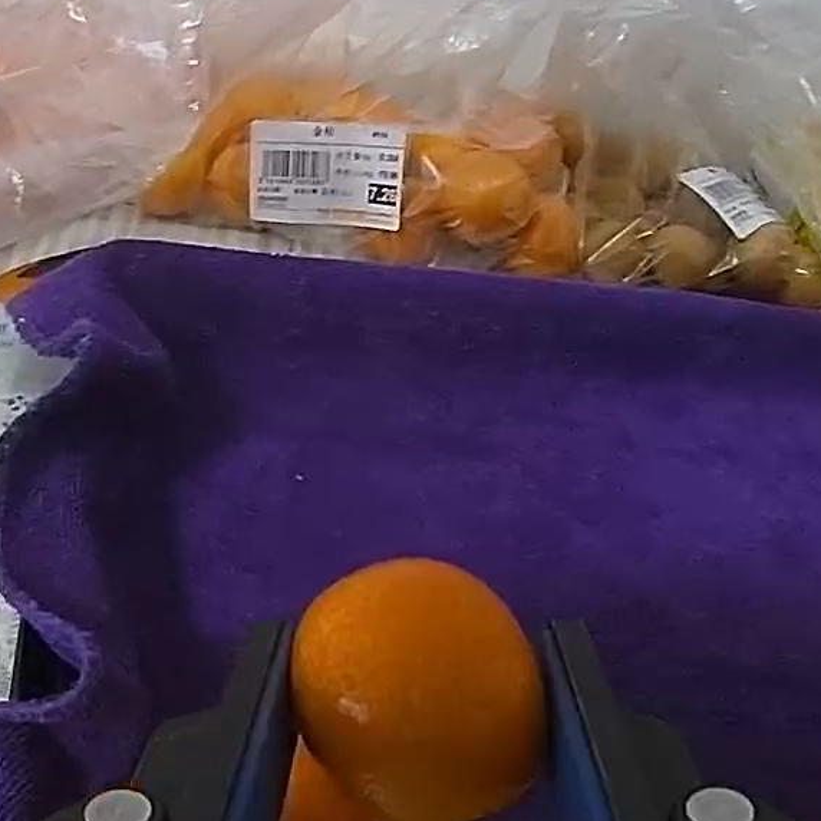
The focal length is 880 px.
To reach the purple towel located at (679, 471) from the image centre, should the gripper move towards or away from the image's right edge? towards
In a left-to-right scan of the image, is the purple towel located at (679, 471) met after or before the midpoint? after
